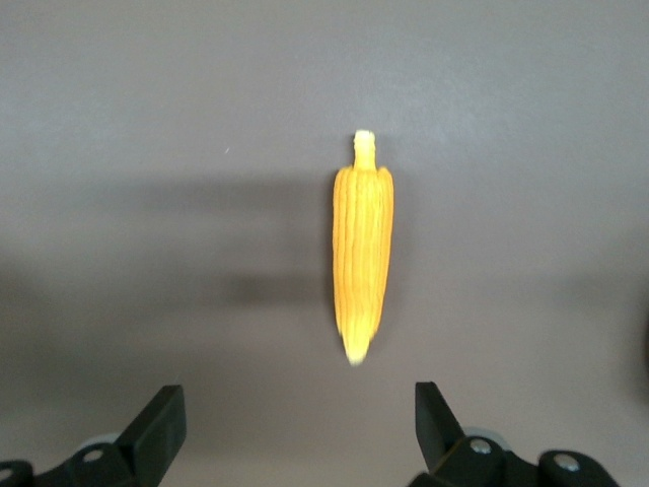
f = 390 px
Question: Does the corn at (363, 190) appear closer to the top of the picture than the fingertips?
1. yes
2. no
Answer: 1. yes

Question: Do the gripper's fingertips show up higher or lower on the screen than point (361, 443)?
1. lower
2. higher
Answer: 2. higher

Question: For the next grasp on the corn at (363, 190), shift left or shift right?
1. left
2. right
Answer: 2. right

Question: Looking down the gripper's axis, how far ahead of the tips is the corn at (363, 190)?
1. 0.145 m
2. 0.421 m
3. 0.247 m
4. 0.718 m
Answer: 1. 0.145 m

